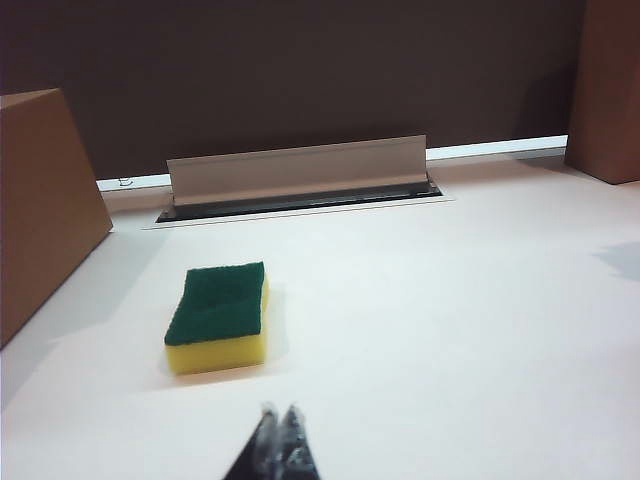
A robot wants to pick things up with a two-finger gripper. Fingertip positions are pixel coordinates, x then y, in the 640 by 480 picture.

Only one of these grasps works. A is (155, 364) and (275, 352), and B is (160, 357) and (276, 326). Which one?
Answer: B

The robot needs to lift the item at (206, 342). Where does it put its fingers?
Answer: [[163, 348], [276, 327]]

